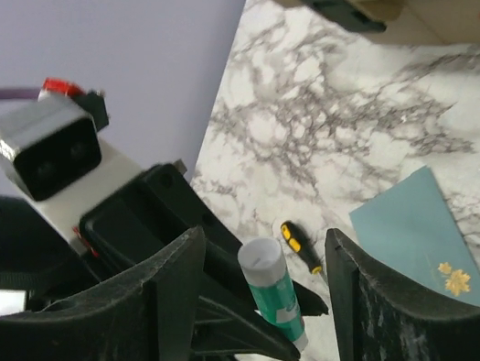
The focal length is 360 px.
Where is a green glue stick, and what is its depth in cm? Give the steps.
Position in the image: (261, 260)
Edge pixels: (255, 302), (294, 289)
Size in pixels = sqrt((294 - 255)^2 + (302 - 289)^2) = 41 px
True size: about 1.9 cm
Distance = focal length * true size / size in pixels = 360 * 1.9 / 41 = 16.7 cm
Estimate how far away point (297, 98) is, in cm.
55.6
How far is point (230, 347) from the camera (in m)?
0.193
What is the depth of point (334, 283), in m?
0.128
